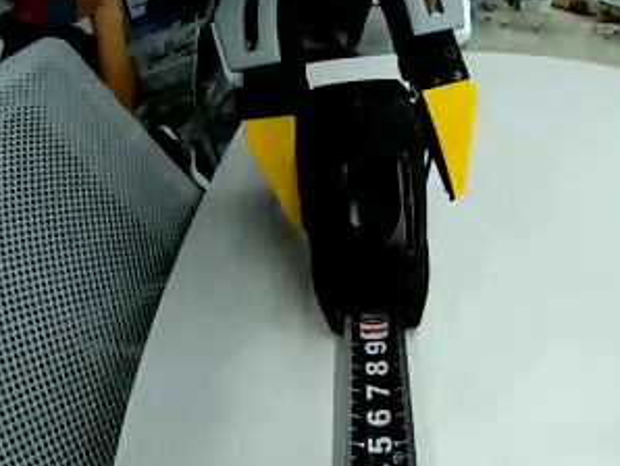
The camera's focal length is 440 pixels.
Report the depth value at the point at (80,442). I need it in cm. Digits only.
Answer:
16.9
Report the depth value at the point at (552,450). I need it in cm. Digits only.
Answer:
11.9
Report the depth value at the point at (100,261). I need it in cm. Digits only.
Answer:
22.7
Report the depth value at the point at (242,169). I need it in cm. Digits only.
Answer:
30.0
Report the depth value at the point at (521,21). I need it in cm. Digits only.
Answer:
292.7
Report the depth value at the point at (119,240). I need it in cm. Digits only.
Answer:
24.4
